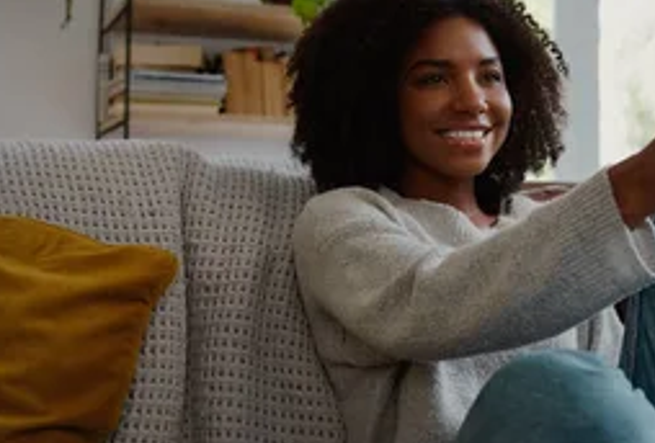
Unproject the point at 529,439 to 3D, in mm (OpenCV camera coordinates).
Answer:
(155, 167, 1042)

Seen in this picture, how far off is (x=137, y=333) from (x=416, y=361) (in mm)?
271

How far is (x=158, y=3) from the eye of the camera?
3547 millimetres

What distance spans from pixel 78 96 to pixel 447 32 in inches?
91.3

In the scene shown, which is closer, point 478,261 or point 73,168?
point 478,261

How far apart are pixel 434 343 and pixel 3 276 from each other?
41cm

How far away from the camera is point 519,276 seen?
1.15 metres

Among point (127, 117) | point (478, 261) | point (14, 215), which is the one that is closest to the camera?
point (478, 261)

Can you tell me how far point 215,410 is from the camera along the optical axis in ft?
4.76

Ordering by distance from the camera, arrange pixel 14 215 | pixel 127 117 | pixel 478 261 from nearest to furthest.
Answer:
pixel 478 261 → pixel 14 215 → pixel 127 117

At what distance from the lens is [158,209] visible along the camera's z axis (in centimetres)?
153

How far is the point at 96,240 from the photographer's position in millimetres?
1445

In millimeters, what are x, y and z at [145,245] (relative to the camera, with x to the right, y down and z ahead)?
(-185, 25, 1443)

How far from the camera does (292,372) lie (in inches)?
58.2

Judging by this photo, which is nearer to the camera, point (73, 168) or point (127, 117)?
point (73, 168)

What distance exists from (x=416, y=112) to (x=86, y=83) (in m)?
2.36

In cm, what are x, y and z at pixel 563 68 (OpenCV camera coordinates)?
(30, -20, 172)

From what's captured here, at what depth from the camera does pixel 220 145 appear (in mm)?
3867

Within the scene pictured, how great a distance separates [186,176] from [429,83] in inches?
11.6

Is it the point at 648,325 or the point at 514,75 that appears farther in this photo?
the point at 514,75

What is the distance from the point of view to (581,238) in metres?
1.13

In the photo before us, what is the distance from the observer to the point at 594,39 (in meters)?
4.38

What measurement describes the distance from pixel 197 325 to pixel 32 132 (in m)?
2.37
